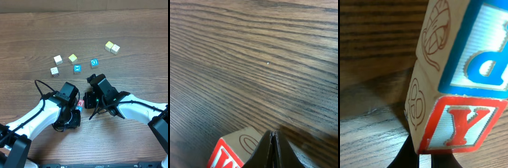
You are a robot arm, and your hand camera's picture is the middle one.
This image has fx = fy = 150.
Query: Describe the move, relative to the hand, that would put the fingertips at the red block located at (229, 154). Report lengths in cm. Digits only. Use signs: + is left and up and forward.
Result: (+2.5, -0.4, -0.9)
